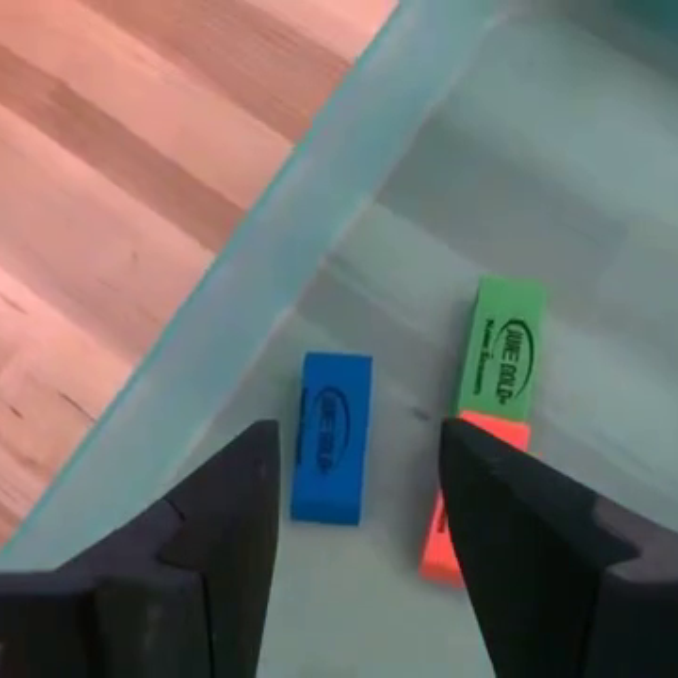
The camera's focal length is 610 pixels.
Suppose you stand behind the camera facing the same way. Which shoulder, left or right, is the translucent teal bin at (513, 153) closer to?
right
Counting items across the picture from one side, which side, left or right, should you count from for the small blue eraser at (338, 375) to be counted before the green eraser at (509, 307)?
left
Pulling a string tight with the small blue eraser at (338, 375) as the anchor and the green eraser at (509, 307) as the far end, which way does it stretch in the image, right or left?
right
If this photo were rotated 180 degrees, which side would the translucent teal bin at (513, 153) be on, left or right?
left
